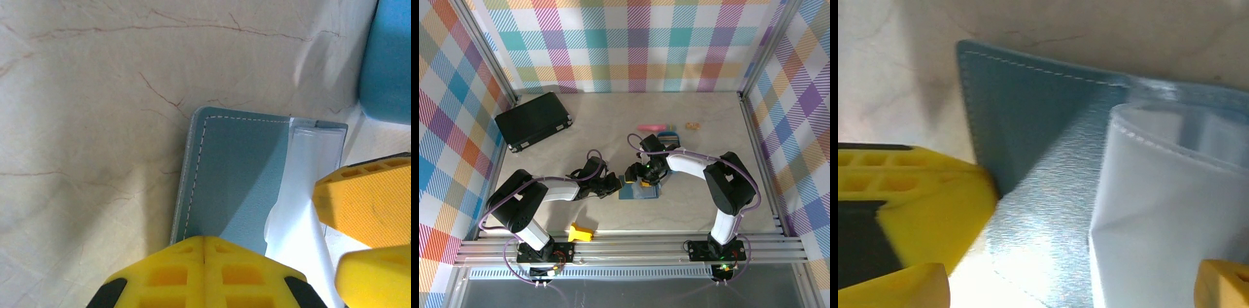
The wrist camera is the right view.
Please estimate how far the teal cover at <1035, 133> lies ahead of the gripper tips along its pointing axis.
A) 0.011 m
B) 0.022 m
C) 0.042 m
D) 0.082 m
C
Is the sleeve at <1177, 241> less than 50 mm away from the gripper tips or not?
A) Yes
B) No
A
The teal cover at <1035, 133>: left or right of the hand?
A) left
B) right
A
